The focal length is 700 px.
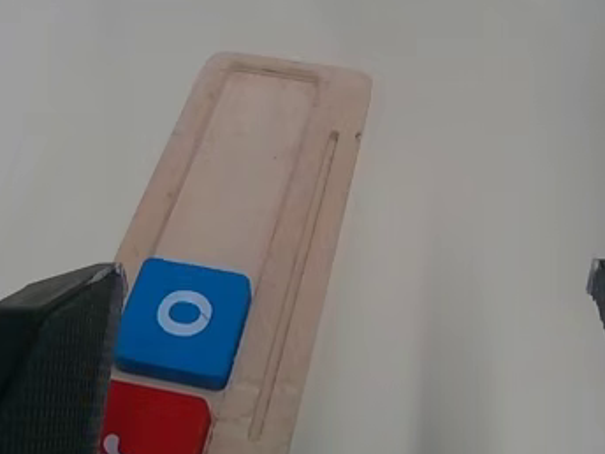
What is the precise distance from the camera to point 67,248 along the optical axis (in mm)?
203

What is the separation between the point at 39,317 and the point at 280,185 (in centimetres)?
14.7

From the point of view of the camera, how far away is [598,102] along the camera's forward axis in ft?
0.83

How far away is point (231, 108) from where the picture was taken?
239mm

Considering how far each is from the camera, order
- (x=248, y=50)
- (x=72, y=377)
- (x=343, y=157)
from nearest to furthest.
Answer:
(x=72, y=377), (x=343, y=157), (x=248, y=50)

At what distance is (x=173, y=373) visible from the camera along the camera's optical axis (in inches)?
6.64

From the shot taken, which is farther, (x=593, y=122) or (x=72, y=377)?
(x=593, y=122)

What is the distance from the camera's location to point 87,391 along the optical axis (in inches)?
3.43

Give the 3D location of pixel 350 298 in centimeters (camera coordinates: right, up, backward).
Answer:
(1.4, -2.0, -19.8)

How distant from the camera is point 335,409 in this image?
17.8 cm

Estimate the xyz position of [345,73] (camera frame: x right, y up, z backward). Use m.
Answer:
(0.015, 0.053, -0.241)

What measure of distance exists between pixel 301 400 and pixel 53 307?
11.0cm

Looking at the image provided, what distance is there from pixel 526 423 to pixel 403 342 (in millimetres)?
38

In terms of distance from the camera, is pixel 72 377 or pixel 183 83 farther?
pixel 183 83

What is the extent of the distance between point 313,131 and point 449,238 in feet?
0.19

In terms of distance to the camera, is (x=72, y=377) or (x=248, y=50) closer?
(x=72, y=377)

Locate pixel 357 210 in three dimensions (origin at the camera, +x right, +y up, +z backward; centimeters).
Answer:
(1.7, 0.5, -21.7)

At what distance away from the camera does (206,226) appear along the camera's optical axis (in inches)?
8.22

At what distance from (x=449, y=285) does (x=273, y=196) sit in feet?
0.20

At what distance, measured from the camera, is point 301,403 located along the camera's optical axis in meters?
0.18

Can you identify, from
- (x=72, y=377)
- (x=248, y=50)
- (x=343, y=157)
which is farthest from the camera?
(x=248, y=50)

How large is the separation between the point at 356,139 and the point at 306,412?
0.09 metres

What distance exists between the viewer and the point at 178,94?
0.801ft
